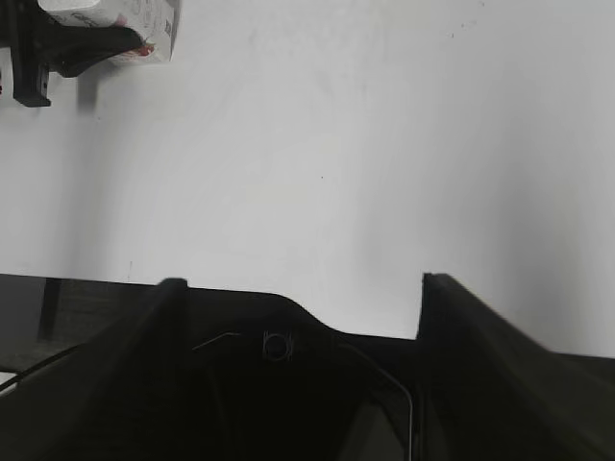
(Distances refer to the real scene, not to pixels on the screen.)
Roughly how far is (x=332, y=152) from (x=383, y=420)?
7.72 inches

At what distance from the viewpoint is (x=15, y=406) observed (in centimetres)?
6.7

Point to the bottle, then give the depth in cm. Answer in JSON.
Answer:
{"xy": [144, 18], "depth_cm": 35.6}

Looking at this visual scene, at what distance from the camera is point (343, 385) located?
331 millimetres

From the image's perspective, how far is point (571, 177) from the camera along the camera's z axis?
319 mm

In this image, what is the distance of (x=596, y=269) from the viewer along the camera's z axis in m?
0.308

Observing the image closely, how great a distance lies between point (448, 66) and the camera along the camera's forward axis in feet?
1.163

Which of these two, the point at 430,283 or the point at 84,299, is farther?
the point at 84,299

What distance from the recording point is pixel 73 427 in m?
0.064

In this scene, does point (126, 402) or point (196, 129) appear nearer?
point (126, 402)

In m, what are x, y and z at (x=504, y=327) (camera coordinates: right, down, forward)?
(0.038, 0.022, 0.092)

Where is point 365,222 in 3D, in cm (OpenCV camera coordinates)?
(4.2, 0.7, 35.5)

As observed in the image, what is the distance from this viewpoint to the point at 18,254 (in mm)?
429

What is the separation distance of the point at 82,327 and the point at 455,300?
379 millimetres

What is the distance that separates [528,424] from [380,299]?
276 millimetres

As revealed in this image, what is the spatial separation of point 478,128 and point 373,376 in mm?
191

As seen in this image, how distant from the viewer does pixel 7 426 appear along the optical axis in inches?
2.45
